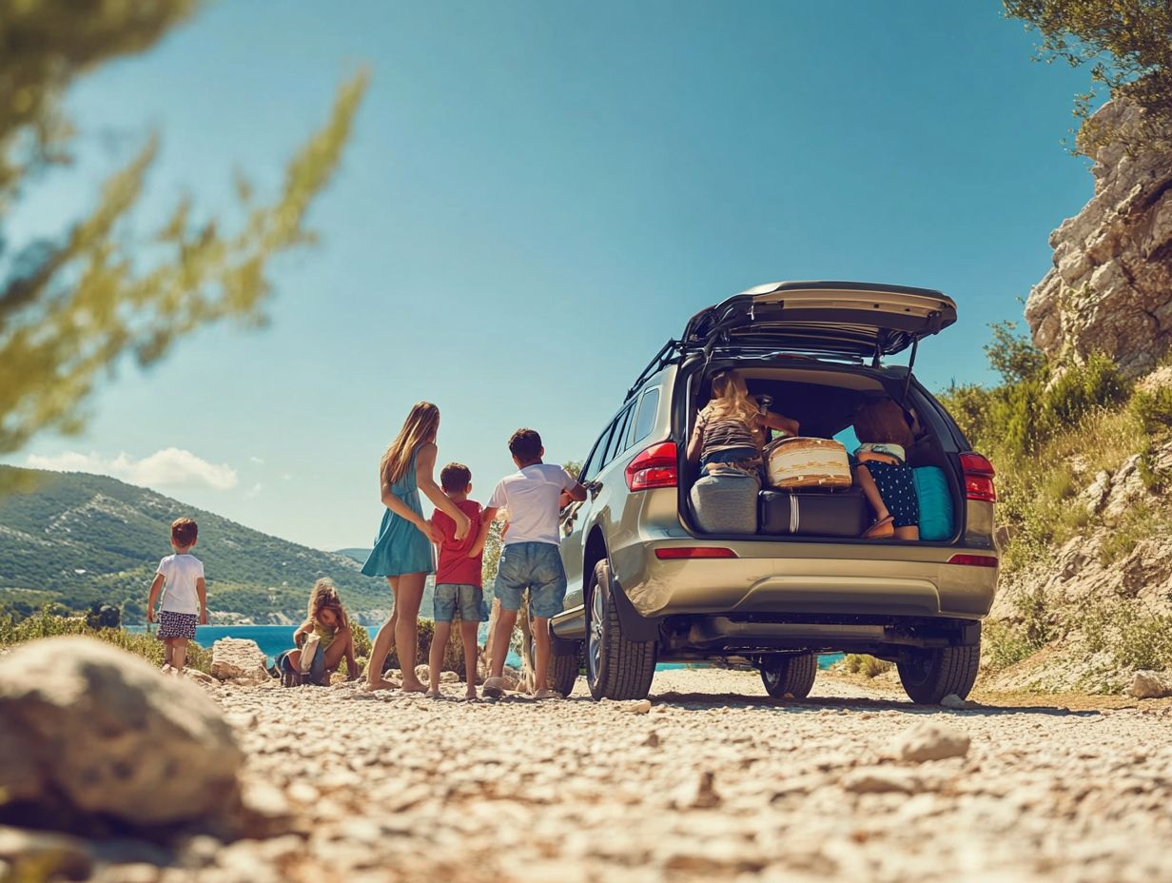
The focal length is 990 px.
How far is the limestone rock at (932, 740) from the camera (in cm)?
327.3
